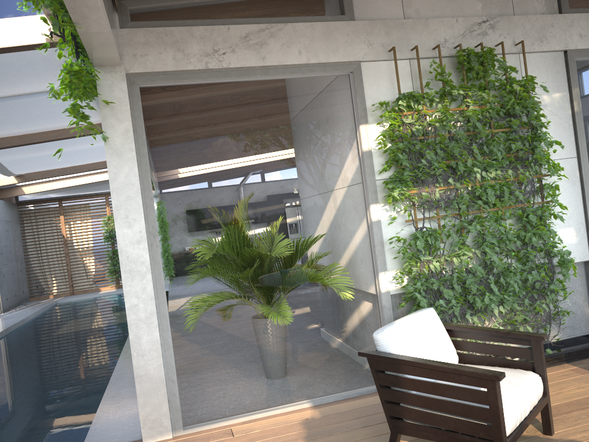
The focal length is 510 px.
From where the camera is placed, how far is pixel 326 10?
4.11 meters

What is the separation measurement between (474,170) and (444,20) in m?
1.33

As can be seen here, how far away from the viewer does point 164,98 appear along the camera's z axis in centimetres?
379

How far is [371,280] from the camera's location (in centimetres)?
414

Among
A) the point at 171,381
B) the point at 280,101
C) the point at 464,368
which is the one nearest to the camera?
the point at 464,368

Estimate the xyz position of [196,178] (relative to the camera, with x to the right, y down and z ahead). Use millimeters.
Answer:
(-736, -322, 3829)

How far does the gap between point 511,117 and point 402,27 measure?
3.89 feet

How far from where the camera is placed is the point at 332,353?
4.04m

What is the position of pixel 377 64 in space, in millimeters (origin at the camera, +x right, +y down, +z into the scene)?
(676, -1279, 4179)

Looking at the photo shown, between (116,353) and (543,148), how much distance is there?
5947mm

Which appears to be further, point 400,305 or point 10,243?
point 10,243

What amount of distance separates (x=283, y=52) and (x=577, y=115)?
2.75 metres

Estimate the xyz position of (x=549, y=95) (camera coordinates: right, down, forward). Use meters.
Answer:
(2.28, -1.12, 4.57)

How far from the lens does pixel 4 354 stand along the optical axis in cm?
808

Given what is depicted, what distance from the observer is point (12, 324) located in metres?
11.0

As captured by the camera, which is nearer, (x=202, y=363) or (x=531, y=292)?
(x=202, y=363)

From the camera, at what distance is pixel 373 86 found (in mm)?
4164

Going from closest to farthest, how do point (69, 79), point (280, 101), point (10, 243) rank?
point (69, 79), point (280, 101), point (10, 243)

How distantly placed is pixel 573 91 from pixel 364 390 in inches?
127

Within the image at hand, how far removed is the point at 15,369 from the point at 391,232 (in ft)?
18.7

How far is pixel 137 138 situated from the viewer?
12.1 feet

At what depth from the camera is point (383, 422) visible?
137 inches

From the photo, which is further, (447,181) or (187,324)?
(447,181)
